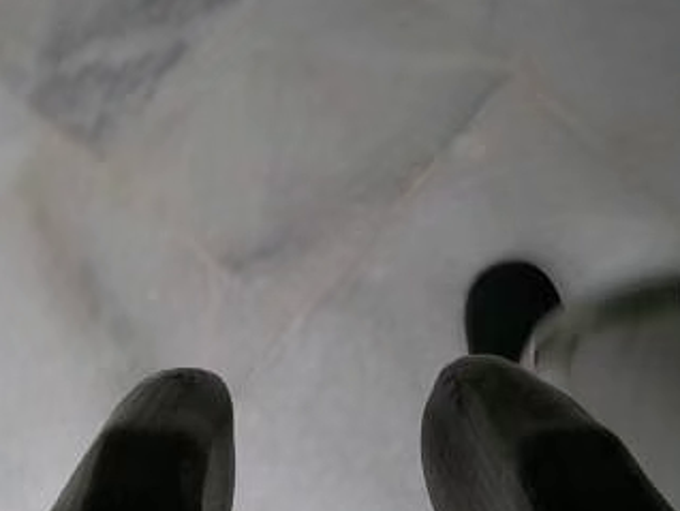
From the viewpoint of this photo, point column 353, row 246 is 66 centimetres away.
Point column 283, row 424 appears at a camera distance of 66 centimetres.
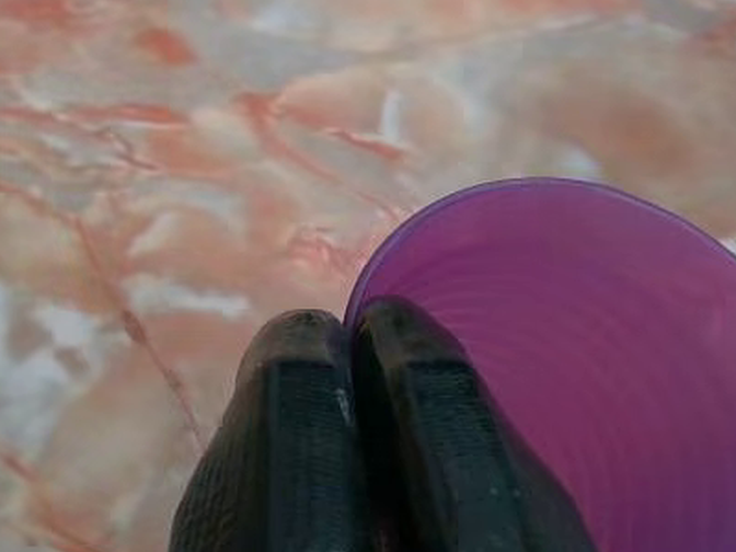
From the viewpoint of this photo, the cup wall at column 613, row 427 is 13 centimetres away.
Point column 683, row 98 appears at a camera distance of 34 centimetres.
